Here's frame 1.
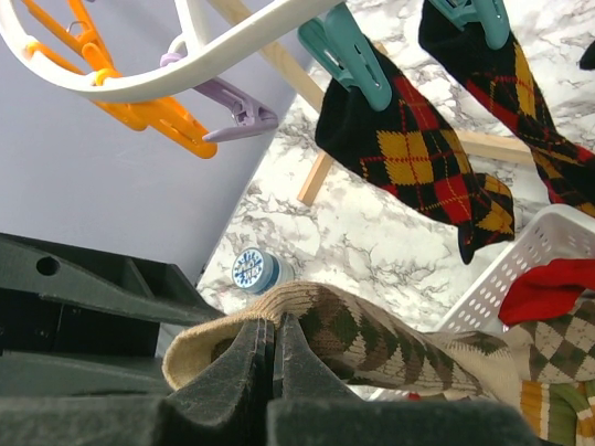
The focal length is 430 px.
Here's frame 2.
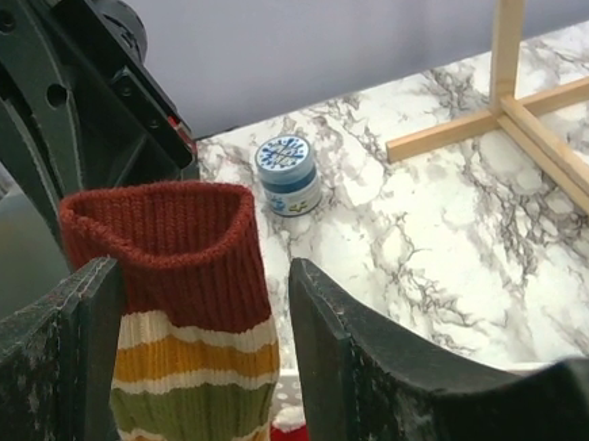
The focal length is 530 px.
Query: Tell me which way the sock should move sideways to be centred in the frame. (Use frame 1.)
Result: Left
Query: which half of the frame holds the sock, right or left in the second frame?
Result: Left
